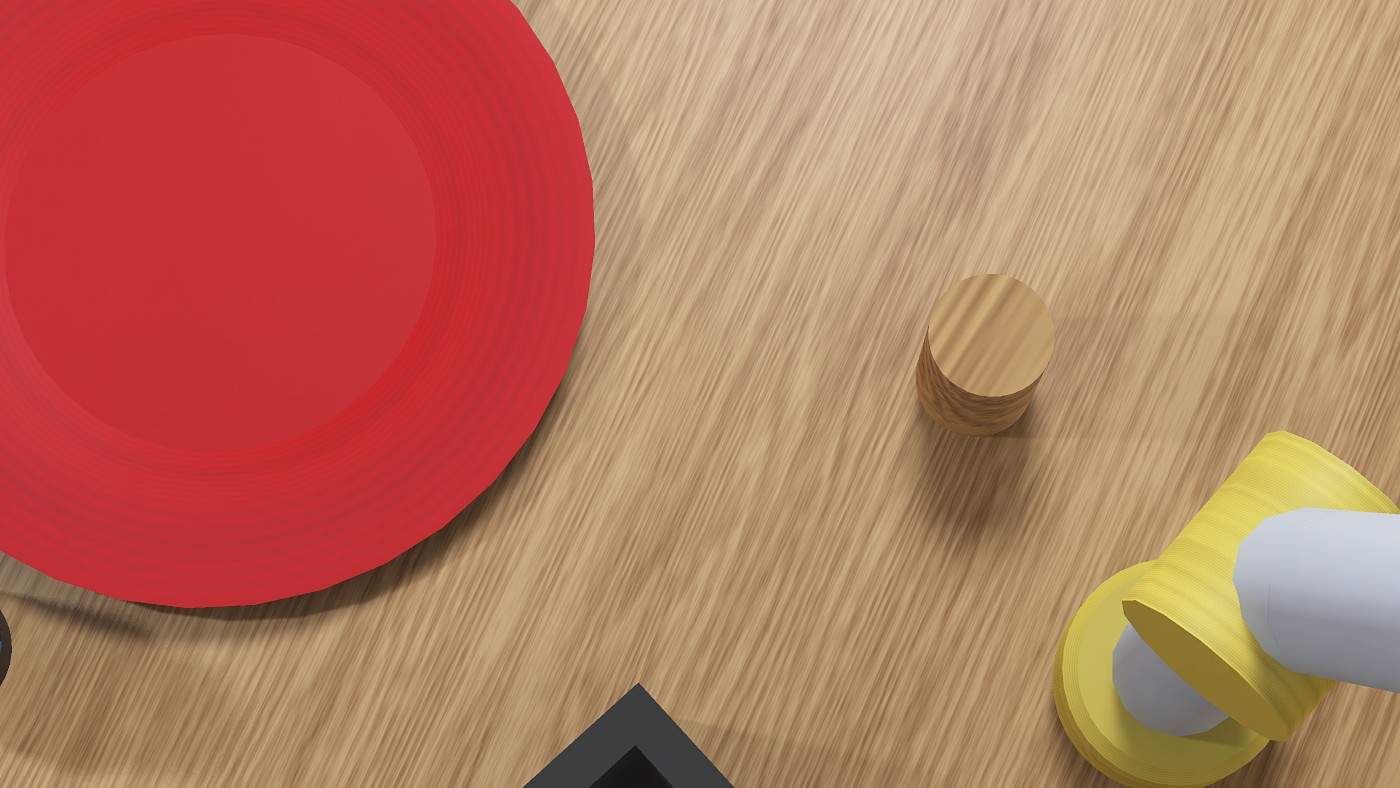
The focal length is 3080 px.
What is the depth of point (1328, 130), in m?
0.992
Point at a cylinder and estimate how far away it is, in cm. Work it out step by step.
Position in the image: (984, 354)
Opposite edges: (928, 328), (1039, 381)
Apparent size = sqrt((1039 - 928)**2 + (381 - 328)**2) = 123 px
Physical size ~ 3.6 cm
Distance = focal length * physical size / apparent size = 3080 * 3.6 / 123 = 90.1 cm
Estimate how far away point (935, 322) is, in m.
0.918
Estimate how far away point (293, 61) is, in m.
0.994
